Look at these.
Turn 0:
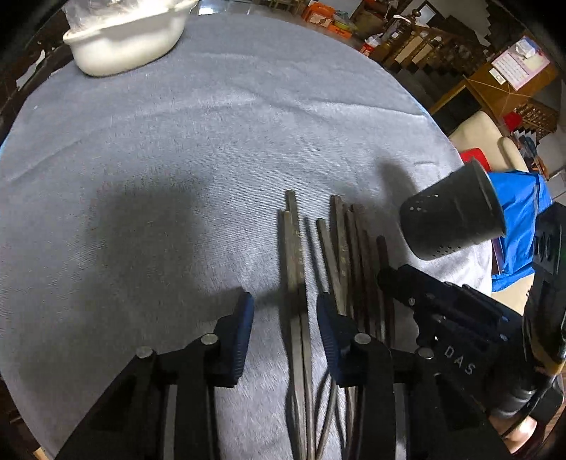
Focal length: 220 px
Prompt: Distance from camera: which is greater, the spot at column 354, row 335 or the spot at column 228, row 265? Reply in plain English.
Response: The spot at column 228, row 265.

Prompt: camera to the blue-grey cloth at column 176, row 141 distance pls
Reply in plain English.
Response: The camera is 0.145 m from the blue-grey cloth at column 176, row 141.

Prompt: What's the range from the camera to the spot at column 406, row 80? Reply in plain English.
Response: The depth is 1.768 m.

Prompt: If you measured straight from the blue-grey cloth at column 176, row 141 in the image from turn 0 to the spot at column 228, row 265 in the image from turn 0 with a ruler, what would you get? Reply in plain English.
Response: Roughly 0.108 m in a straight line.

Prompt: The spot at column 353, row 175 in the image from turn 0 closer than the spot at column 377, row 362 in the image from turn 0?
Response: No

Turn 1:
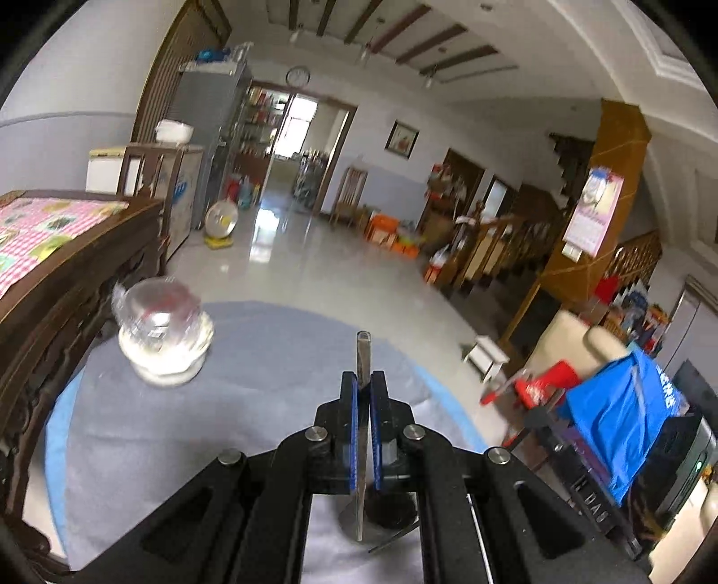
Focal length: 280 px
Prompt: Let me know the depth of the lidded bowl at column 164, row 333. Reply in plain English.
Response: 0.334 m from the camera.

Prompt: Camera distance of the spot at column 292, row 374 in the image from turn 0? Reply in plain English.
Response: Approximately 0.123 m.

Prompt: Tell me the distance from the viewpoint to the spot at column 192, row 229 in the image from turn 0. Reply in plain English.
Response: The depth is 0.131 m.

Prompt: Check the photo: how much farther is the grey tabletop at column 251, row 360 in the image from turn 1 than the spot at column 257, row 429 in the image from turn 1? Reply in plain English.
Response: Roughly 0.129 m.

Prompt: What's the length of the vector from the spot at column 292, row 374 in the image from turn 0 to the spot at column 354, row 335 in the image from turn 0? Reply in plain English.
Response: Close to 0.067 m.

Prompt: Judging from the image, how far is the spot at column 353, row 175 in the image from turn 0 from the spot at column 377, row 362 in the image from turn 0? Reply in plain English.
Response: They're about 0.176 m apart.

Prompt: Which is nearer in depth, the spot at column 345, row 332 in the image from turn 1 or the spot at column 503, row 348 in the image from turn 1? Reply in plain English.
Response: Looks like the spot at column 345, row 332 in the image from turn 1.

